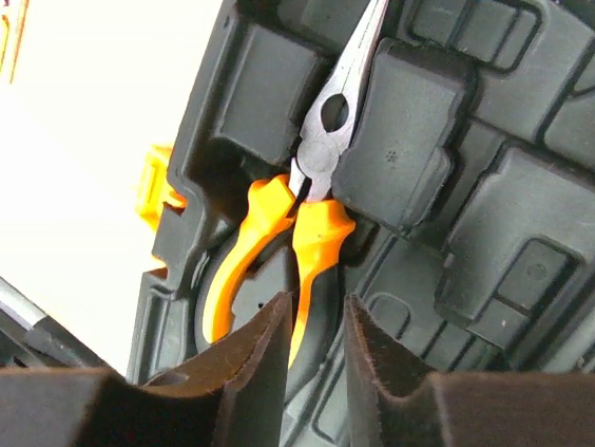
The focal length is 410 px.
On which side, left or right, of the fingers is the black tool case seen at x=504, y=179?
Right.
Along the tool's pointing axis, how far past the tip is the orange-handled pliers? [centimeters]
About 1.6 cm.
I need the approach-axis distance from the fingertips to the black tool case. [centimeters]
About 1.0 cm.
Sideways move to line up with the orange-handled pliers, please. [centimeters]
Right by 0.3 cm.
